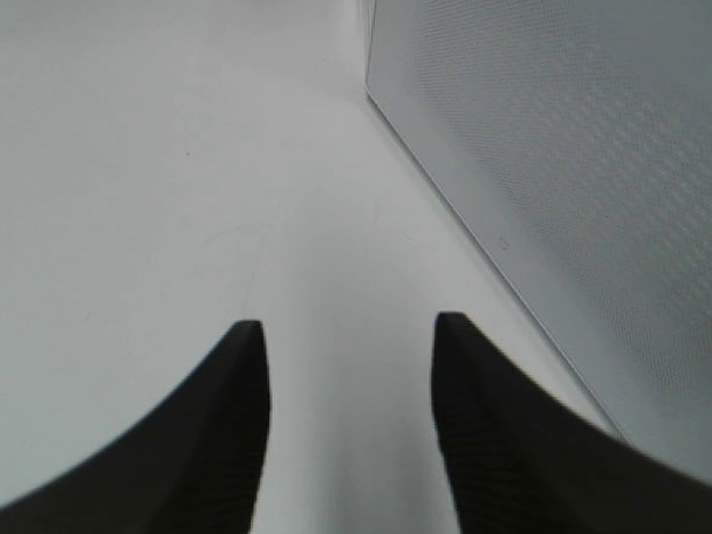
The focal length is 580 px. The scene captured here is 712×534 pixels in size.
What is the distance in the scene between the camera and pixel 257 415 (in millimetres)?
109

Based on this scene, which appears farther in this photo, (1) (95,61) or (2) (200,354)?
(1) (95,61)

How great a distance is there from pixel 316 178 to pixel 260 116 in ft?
0.240

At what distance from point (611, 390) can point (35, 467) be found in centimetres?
31.9

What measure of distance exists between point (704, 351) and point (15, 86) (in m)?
0.486

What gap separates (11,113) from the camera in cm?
42.9

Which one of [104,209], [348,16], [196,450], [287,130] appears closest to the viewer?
[196,450]

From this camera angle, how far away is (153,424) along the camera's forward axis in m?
0.082

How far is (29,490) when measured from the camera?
318 mm

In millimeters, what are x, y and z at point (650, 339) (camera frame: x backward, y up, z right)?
(-284, -34, 142)

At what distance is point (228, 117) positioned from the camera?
43.9 centimetres

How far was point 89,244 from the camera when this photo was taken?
1.251 ft

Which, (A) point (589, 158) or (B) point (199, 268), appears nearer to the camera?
(A) point (589, 158)

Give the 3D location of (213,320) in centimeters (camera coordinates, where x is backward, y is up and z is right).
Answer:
(-36.3, -3.3, -8.9)

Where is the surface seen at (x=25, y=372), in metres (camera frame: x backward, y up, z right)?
(-0.340, -0.061, -0.192)

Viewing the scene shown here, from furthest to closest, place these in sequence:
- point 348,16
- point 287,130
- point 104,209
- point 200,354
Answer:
point 348,16 → point 287,130 → point 104,209 → point 200,354

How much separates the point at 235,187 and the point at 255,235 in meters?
0.043

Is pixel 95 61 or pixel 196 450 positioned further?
pixel 95 61

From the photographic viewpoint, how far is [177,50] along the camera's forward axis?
469 mm

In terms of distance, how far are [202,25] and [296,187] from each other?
188mm

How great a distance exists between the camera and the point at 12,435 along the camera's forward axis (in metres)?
0.324

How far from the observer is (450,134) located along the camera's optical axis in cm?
36.6

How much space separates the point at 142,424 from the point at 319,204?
0.331 metres
